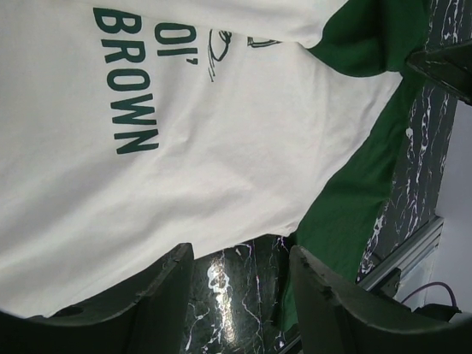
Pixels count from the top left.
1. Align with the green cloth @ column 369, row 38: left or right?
right
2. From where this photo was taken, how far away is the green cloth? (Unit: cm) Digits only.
35
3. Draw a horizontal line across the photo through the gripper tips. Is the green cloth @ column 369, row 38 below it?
no
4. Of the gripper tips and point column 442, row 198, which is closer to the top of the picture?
point column 442, row 198
